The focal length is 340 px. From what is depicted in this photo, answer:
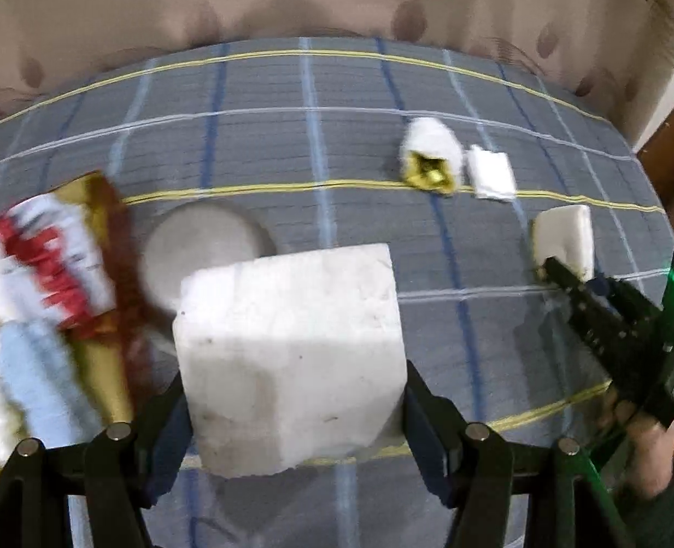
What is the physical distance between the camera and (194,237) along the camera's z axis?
211 millimetres

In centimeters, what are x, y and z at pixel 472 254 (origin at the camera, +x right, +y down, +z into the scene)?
(12.1, -1.7, 28.3)

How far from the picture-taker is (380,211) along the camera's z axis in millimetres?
287

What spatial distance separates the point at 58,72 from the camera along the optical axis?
0.976 ft

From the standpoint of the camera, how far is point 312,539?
0.573 feet

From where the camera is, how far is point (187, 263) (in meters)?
0.20

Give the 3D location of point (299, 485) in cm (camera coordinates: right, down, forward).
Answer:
(-2.1, 14.1, 19.1)

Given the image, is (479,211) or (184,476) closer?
(184,476)

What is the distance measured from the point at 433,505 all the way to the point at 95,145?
466 millimetres

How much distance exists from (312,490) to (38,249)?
0.26m

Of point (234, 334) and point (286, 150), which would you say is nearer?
point (234, 334)

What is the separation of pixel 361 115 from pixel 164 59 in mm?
280

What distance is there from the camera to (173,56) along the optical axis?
0.34m

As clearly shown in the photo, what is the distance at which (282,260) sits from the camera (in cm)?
10.6

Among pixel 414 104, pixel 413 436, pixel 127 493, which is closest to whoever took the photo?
pixel 127 493

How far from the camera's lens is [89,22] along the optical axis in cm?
25.3

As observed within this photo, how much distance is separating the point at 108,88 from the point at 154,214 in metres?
0.25

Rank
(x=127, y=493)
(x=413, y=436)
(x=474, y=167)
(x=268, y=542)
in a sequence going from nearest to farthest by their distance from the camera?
(x=127, y=493) → (x=413, y=436) → (x=268, y=542) → (x=474, y=167)

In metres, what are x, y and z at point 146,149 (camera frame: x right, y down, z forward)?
(-0.191, -0.130, 0.286)

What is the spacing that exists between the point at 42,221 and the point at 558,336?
0.44 metres

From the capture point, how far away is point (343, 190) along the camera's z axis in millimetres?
292

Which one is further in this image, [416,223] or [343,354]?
[416,223]
